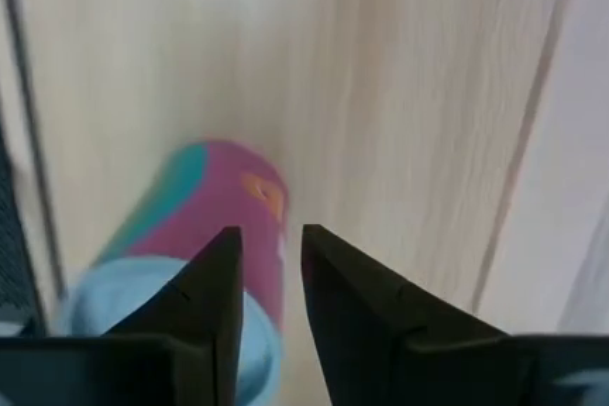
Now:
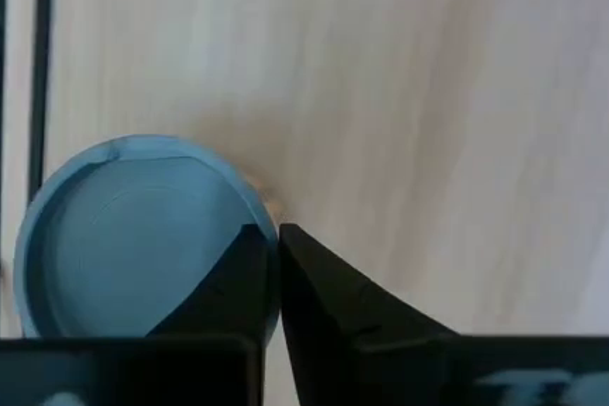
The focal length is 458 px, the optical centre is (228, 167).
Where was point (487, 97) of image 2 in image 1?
out of view
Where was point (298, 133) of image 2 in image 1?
out of view
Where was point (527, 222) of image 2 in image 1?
[477, 24]
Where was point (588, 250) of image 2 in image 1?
[536, 43]
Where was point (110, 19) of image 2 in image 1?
out of view
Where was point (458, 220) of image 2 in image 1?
[412, 34]
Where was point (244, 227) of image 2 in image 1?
on the gripper
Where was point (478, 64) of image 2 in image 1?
out of view
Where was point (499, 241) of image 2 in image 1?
[453, 49]
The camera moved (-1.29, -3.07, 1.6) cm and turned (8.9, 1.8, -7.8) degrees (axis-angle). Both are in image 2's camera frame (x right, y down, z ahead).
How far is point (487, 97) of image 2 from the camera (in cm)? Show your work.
In image 1: out of view, so can't triangulate
Depth by eye: about 14.3 cm
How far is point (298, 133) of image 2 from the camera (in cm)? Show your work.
In image 1: out of view, so can't triangulate
Depth by eye: about 15.5 cm
